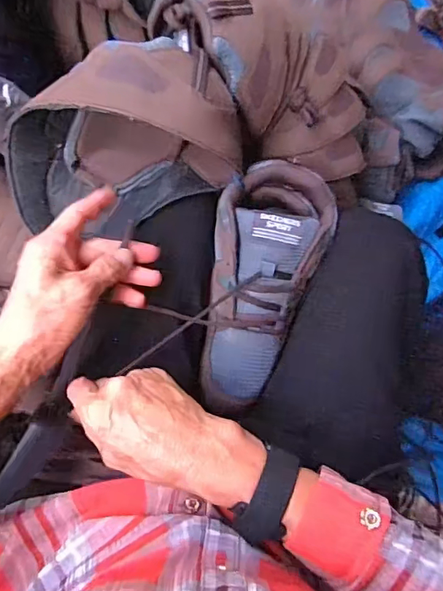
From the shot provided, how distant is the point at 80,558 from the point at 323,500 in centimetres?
18.0

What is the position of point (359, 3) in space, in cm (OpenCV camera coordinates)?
(21.3, -44.9, 72.0)

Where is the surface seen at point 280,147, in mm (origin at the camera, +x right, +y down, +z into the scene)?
(59, -148, 469)

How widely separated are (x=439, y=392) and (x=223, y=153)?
660mm

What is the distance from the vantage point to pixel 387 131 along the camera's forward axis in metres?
0.700

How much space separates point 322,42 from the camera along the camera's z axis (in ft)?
1.466

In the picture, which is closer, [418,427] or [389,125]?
[389,125]

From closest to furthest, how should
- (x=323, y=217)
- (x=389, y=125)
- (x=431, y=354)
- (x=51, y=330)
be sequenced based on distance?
(x=51, y=330)
(x=323, y=217)
(x=389, y=125)
(x=431, y=354)

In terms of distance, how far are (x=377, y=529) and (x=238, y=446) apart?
0.316ft

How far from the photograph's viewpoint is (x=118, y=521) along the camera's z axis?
34.2 centimetres

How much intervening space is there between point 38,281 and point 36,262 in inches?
0.55

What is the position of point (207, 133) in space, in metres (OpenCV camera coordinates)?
(-0.011, -0.126, 0.364)

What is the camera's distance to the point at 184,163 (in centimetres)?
43.3

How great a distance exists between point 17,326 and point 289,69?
0.317 m

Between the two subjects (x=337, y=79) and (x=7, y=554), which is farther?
(x=337, y=79)

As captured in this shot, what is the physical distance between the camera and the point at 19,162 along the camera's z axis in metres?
0.418

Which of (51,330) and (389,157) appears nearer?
(51,330)

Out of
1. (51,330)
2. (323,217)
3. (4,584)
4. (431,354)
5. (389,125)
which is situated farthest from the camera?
(431,354)

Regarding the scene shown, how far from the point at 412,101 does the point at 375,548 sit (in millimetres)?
652

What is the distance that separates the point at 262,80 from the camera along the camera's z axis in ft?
1.307

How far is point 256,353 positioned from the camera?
0.431 m

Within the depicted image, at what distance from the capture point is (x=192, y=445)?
30.6cm

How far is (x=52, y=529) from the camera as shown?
362mm
